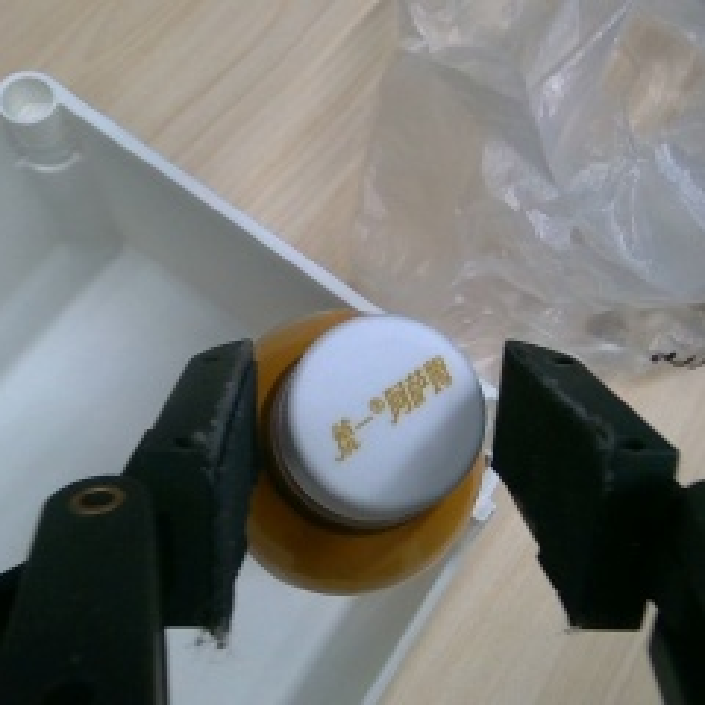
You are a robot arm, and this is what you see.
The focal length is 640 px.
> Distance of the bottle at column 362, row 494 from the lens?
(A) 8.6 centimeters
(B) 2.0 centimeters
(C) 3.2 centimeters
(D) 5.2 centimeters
(A) 8.6 centimeters
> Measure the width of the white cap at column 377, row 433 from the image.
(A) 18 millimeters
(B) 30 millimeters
(B) 30 millimeters
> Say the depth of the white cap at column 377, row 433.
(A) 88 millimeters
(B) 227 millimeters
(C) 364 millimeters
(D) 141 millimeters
(A) 88 millimeters
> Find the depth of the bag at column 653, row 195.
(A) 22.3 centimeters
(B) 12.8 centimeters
(A) 22.3 centimeters
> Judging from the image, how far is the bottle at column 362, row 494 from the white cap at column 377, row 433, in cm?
0.9 centimeters
